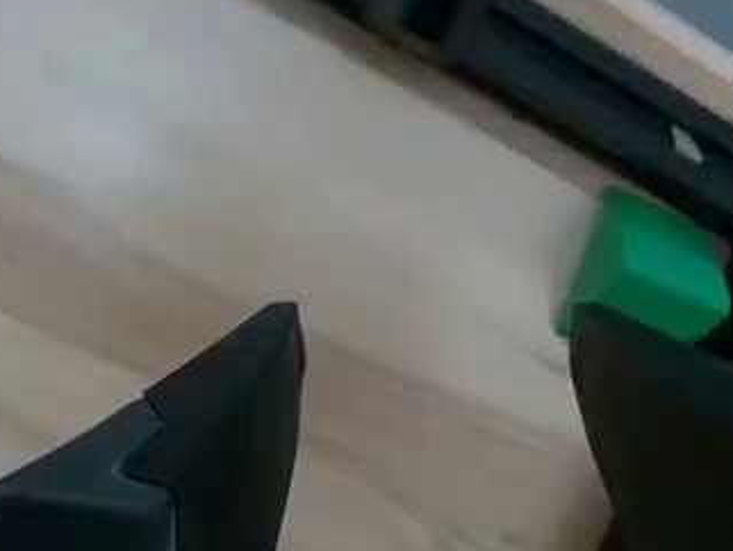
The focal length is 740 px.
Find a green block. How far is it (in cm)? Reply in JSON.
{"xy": [652, 276], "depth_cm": 17.9}
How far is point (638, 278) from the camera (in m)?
0.179
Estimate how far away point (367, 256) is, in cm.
17.8
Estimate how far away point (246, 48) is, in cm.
17.3
